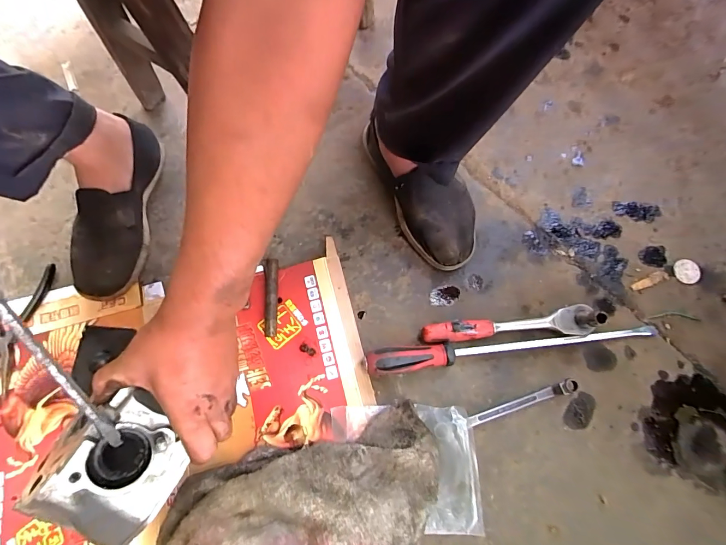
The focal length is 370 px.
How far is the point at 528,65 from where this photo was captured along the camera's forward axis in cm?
25.9

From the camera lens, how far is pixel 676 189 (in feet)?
1.913

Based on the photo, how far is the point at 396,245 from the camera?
541 mm

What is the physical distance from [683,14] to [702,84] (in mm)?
141

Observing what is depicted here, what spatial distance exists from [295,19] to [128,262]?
435 mm

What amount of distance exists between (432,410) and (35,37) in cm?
89.7

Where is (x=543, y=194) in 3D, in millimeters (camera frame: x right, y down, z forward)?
(287, -123, 585)

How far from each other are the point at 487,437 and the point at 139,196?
578mm

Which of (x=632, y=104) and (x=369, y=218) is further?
(x=632, y=104)

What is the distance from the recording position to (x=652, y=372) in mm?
512

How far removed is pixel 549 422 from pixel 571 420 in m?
0.028

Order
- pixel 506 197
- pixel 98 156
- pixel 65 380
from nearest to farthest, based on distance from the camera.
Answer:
pixel 65 380 < pixel 98 156 < pixel 506 197

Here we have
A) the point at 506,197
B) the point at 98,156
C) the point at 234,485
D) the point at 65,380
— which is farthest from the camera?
the point at 506,197

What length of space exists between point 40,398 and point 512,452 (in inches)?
24.57

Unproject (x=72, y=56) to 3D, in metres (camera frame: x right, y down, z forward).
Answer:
(-0.498, -0.371, 0.633)

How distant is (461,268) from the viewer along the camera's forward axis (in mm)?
529

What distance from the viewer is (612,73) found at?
2.078 feet

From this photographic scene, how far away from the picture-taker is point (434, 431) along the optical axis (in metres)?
0.470

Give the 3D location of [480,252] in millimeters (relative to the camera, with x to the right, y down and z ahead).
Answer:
(171, -30, 536)

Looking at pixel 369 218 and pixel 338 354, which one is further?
pixel 369 218

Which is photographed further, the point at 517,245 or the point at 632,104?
the point at 632,104

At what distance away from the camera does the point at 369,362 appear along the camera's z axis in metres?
0.464

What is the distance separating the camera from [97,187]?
0.483 metres
